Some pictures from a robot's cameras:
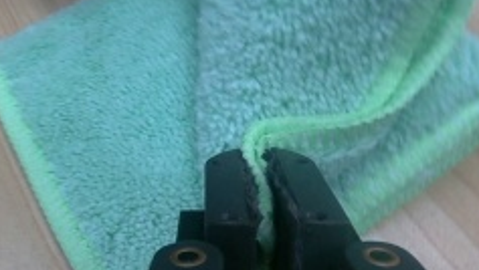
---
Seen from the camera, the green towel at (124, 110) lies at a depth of 136 mm.
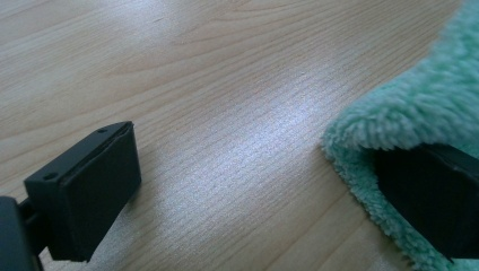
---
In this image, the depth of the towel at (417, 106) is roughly 74 mm.
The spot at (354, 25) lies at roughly 132 mm from the camera.
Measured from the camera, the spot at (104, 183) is 68 mm away.
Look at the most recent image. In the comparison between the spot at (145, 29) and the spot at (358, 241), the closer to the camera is the spot at (358, 241).
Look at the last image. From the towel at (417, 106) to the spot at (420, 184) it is 24 mm.
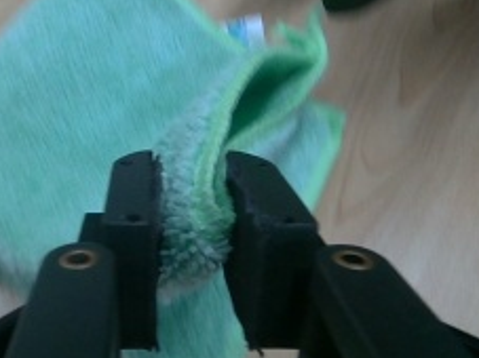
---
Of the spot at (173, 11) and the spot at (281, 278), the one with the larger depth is the spot at (173, 11).
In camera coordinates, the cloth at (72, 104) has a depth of 162 mm.
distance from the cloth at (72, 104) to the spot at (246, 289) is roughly 106 mm
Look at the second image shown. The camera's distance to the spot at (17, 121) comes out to 104 mm.
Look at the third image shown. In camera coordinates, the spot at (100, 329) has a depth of 59 mm.
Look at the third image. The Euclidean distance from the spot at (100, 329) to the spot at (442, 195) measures 184 mm.
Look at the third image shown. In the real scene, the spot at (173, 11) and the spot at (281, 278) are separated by 137 mm, point to point.
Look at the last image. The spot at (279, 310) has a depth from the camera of 86 mm.
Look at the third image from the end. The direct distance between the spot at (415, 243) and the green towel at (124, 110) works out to 93 mm.
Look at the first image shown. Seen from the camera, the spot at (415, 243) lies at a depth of 120 mm.
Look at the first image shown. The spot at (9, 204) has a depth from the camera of 135 mm.
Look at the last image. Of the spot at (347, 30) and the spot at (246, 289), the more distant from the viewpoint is the spot at (347, 30).
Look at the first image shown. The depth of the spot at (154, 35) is 156 mm.
